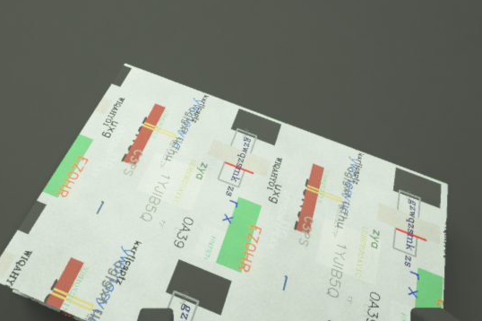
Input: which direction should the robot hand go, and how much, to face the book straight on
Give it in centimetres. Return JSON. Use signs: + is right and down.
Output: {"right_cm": -1.0, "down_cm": -0.7}
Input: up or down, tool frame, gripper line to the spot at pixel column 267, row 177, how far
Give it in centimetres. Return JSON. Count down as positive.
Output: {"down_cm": -3.0}
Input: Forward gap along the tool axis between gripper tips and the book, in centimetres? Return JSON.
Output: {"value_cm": 5.8}
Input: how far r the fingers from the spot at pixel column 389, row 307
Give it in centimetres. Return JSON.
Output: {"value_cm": 7.5}
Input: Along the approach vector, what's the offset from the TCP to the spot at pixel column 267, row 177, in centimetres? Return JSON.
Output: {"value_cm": 7.5}
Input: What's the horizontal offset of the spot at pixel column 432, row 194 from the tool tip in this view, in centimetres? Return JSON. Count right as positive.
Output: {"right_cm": 8.8}
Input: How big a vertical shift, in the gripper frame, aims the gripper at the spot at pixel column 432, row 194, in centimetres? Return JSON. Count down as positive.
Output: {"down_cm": -2.2}
